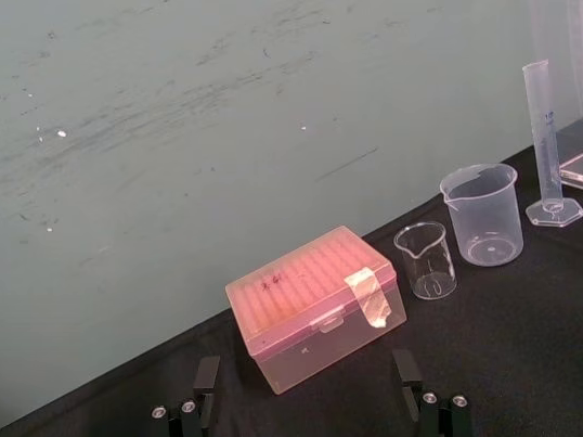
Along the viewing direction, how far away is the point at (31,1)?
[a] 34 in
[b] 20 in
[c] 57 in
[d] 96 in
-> b
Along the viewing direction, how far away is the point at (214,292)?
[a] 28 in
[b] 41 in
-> a
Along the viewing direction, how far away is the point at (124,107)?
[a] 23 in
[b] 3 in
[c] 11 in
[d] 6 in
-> a
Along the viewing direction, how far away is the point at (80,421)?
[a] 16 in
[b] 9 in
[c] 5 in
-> a
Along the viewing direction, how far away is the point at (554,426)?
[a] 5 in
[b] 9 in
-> b
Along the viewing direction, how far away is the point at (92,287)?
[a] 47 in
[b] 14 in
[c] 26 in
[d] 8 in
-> c
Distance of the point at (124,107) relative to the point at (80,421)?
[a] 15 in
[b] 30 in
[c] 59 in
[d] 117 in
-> a
